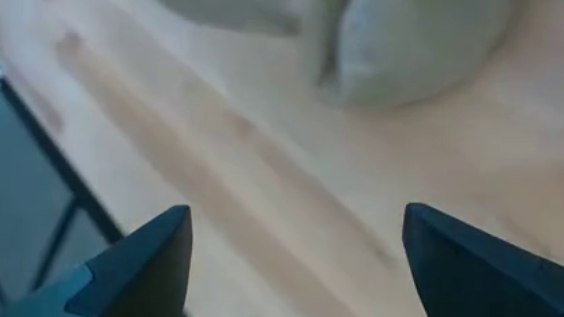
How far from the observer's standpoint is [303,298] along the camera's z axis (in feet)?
0.846

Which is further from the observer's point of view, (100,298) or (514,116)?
(514,116)

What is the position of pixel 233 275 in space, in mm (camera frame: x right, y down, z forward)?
(-31, 75, 285)

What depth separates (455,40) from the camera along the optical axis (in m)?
0.182

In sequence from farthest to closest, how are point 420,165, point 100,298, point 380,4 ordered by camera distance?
1. point 420,165
2. point 380,4
3. point 100,298

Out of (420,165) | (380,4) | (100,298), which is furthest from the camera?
(420,165)

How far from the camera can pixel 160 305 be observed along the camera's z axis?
0.262 feet

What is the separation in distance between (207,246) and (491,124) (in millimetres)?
187

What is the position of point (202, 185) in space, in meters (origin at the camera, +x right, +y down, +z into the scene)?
(-0.054, 0.018, 0.299)

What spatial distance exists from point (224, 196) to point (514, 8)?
0.190 m

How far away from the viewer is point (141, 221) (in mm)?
333

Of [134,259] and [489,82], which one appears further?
[489,82]

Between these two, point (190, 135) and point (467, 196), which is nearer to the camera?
point (467, 196)

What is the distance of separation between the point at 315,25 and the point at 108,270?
15.7 centimetres

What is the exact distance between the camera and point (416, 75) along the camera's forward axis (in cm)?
18.7

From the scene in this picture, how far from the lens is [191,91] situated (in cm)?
30.5

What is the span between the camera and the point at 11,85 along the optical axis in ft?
1.434

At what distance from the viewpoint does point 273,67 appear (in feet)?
0.880

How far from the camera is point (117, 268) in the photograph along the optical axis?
7.1 centimetres

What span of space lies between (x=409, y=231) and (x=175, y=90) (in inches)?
9.45

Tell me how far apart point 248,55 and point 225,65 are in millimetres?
19

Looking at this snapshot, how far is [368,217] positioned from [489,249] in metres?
0.156

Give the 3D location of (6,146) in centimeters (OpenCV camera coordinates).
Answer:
(-28.3, -1.3, 44.5)
